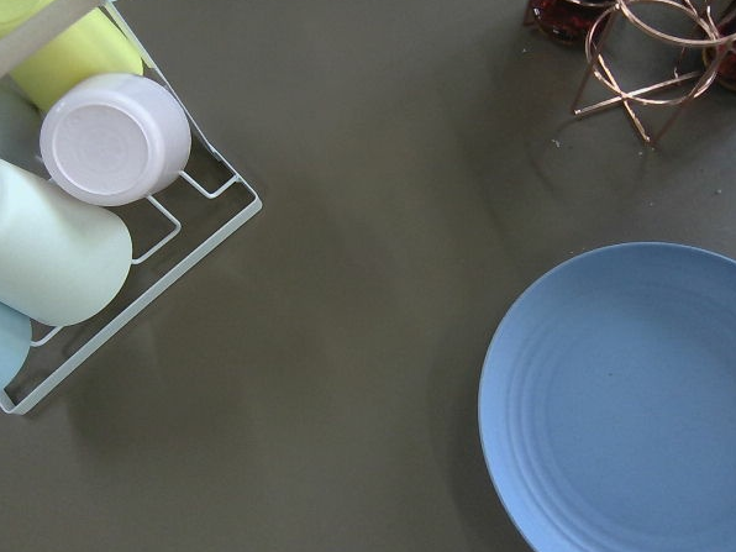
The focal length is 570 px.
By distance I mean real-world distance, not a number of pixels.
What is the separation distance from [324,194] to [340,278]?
0.065 meters

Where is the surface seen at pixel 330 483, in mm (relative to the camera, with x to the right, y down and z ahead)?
(-23, 128, 351)

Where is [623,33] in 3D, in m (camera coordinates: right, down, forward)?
(0.191, -0.182, 0.431)

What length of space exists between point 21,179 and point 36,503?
218 mm

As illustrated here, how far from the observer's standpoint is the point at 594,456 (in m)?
0.337

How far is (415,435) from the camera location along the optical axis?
35.6cm

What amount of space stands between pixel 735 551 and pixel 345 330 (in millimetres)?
255

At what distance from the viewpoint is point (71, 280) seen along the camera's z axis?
0.954ft

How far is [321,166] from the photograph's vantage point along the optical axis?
419 mm

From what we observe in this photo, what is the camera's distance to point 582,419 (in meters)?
0.344

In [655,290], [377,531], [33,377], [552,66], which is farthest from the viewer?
[552,66]

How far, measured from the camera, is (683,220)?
38.3cm

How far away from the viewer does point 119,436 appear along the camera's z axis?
372mm

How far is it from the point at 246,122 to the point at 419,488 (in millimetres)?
289

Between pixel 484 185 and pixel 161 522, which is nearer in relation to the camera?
pixel 161 522

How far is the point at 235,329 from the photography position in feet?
1.271

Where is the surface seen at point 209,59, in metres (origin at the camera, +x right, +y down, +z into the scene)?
(-0.126, -0.172, 0.457)

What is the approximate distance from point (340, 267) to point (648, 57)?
0.275 m

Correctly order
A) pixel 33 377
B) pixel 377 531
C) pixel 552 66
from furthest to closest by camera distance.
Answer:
1. pixel 552 66
2. pixel 33 377
3. pixel 377 531

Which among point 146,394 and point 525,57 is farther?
point 525,57

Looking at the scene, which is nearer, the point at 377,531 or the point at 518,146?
the point at 377,531

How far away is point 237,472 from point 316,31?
0.335m

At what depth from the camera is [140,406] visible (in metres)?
0.377
